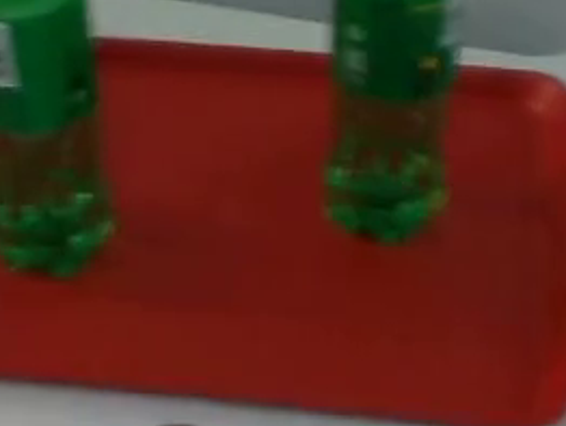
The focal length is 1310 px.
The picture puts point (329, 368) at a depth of 601 millimeters.
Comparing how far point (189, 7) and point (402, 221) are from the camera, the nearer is point (402, 221).
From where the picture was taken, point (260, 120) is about 737 millimeters away.
